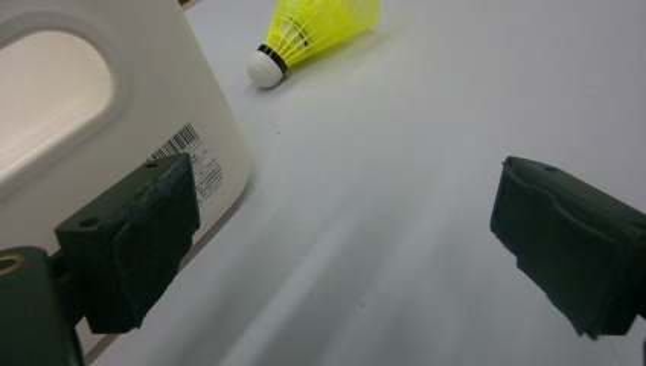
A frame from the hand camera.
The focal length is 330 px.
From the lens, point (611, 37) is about 20.3 centimetres away.
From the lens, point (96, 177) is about 11.1 centimetres away.
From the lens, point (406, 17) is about 28.1 centimetres away.
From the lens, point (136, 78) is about 11.1 centimetres away.
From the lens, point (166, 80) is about 12.2 centimetres away.
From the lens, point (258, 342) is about 13.3 centimetres away.
